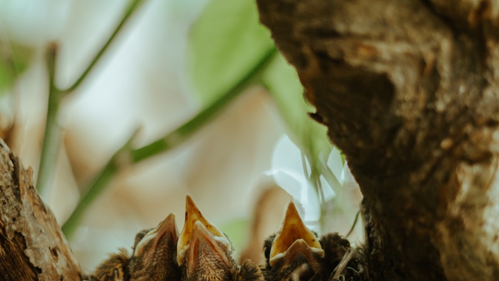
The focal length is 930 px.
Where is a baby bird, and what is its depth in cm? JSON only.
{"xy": [211, 264], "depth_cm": 39.5}
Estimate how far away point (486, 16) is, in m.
0.264
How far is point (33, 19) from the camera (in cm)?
66.2
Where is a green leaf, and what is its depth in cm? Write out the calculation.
Pixel: (300, 119)
Opposite edges: (273, 63), (335, 190)
Size in the image = sqrt((335 - 273)**2 + (190 - 63)**2) = 141 px
True size ~ 7.0 cm
Depth = focal length * true size / size in the image = 930 * 7.0 / 141 = 46.2 cm
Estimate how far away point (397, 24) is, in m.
0.265
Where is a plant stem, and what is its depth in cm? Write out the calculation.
Pixel: (164, 140)
Opposite edges: (62, 226), (276, 53)
Size in the image = sqrt((276 - 62)**2 + (226 - 53)**2) = 275 px
True size ~ 13.0 cm
Depth = focal length * true size / size in the image = 930 * 13.0 / 275 = 44.0 cm
